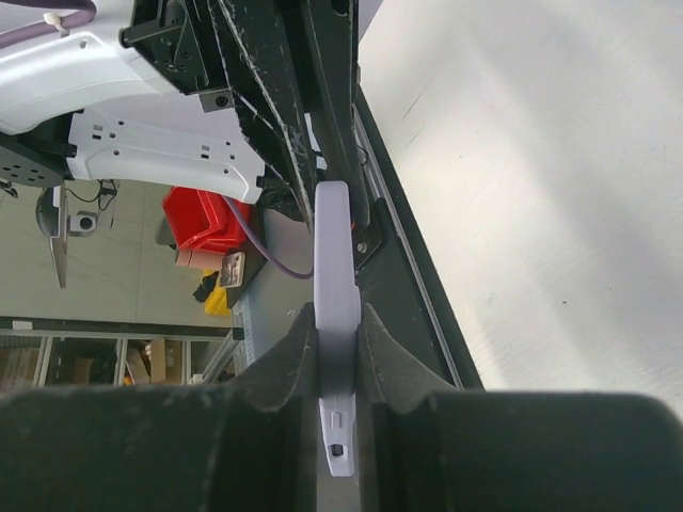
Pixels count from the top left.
What's nearer the camera in this picture, point column 42, row 242 or point column 93, row 184?
point column 93, row 184
What's nearer the camera in this picture, point column 545, row 317 or point column 27, row 278?
point column 545, row 317
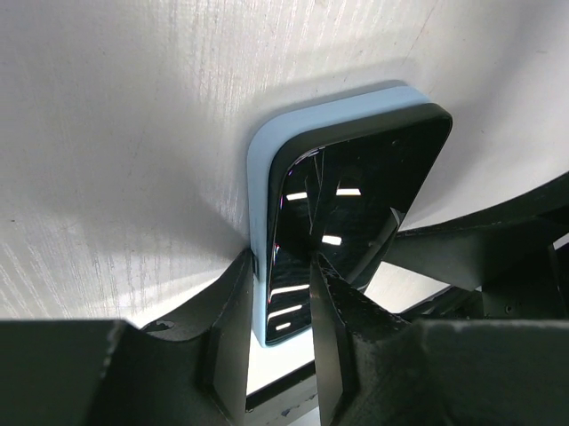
What's nearer the camera in this picture, point column 119, row 135 or point column 136, row 227?
point column 119, row 135
What's nearer the camera in this picture, point column 226, row 126 or point column 500, row 63?
point column 226, row 126
